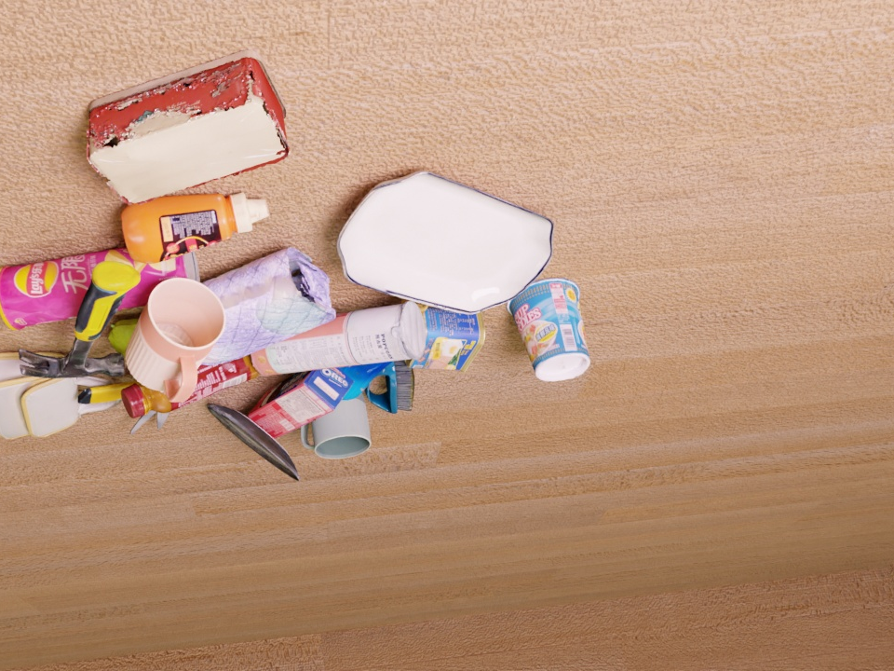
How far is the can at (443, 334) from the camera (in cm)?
115.1
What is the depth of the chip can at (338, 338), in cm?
106.1
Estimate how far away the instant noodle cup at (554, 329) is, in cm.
111.4
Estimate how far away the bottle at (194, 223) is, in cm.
88.0
